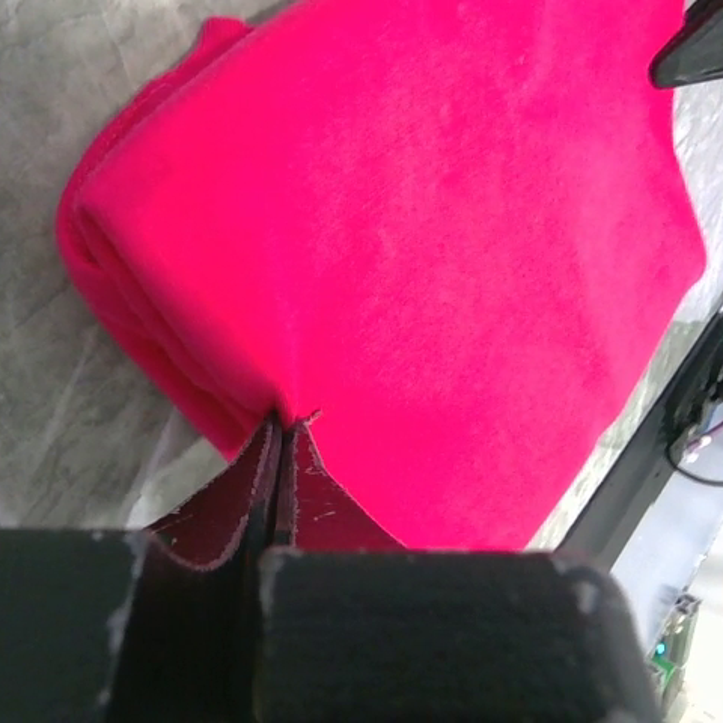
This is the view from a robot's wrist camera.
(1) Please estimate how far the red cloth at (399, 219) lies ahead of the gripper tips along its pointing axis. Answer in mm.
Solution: 57
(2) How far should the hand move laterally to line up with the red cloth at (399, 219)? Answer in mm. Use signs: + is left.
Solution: -31
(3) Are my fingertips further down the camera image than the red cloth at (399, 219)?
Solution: yes
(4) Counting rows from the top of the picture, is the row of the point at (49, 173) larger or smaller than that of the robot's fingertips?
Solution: smaller
